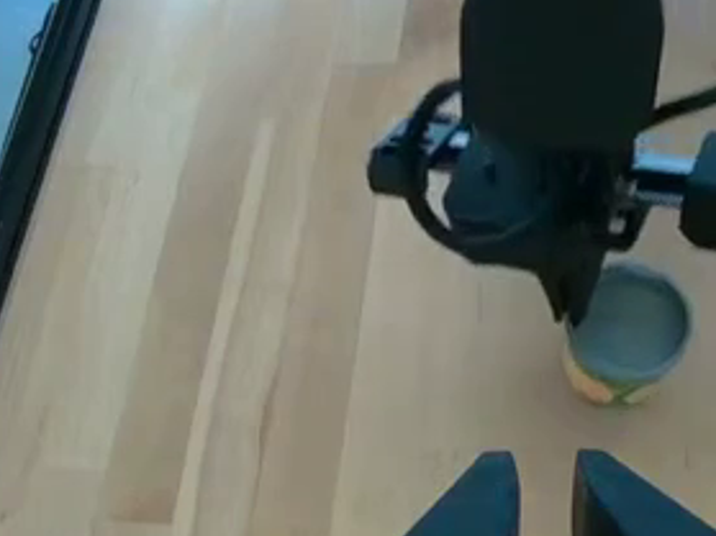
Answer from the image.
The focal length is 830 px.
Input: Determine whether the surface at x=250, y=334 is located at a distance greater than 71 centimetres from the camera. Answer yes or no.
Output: no
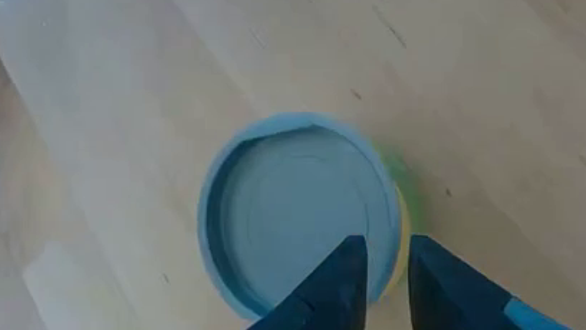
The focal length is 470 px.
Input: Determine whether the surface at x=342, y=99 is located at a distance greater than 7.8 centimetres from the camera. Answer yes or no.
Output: yes
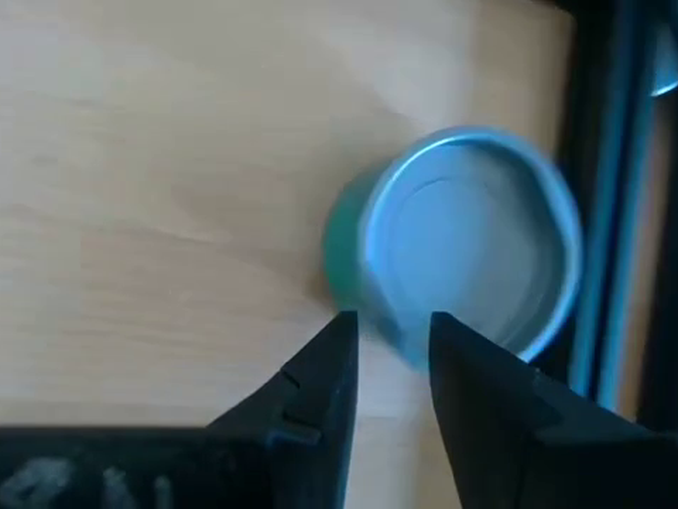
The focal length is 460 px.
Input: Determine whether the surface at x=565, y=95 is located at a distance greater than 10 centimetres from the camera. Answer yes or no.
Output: yes
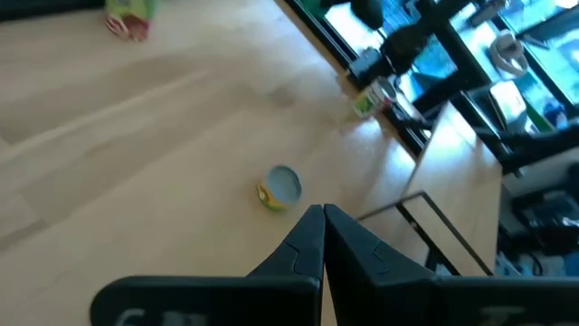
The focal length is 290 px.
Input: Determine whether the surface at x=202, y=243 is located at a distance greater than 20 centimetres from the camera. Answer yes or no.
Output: yes
